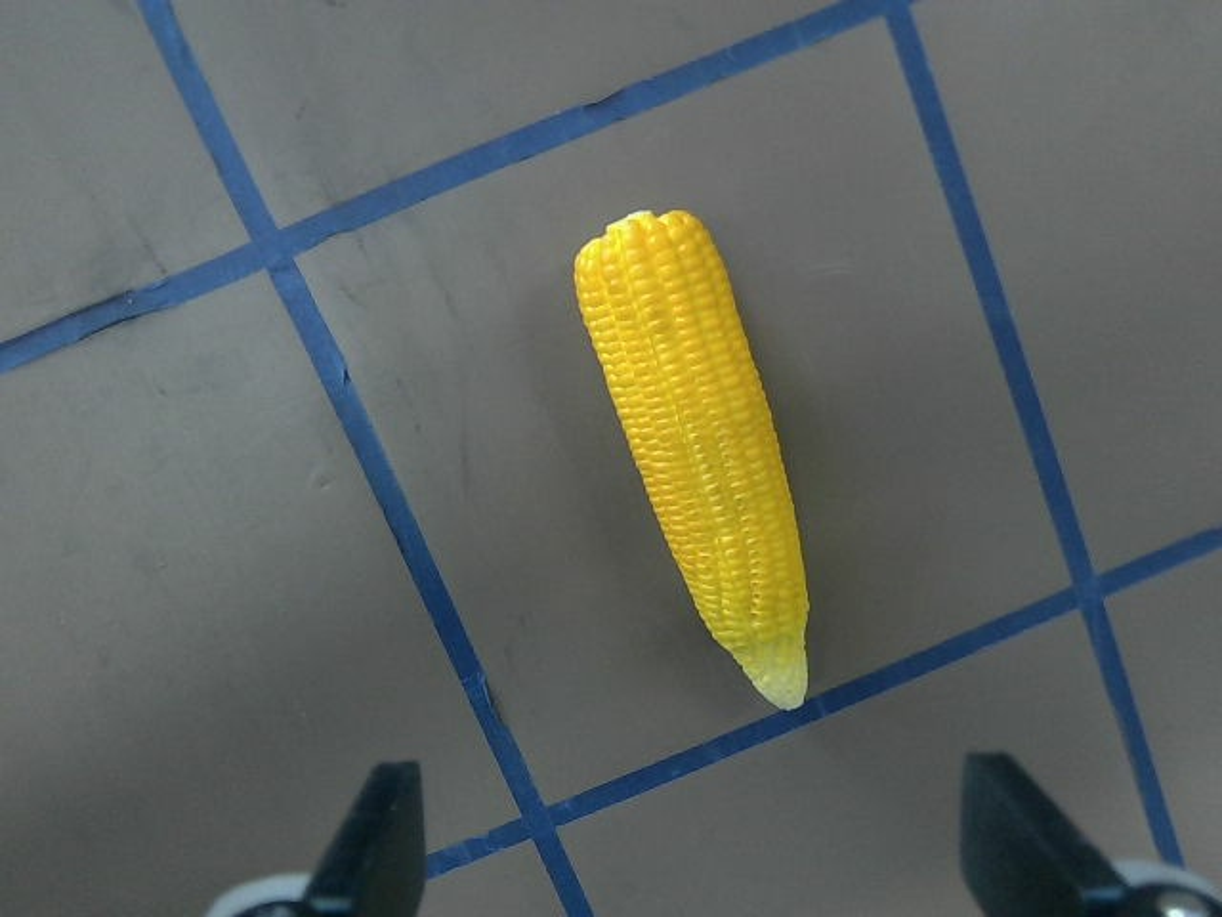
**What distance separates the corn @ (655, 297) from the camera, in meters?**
0.281 m

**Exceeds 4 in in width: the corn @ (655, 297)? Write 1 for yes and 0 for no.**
0

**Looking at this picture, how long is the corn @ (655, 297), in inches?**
7.2 in

